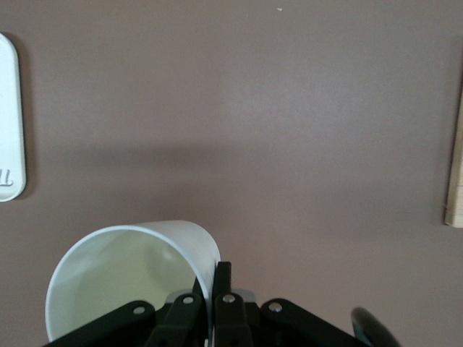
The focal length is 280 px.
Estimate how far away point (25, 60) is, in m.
0.357
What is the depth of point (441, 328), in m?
0.398
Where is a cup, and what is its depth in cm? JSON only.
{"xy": [123, 264], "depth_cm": 17.7}
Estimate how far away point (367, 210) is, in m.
0.374
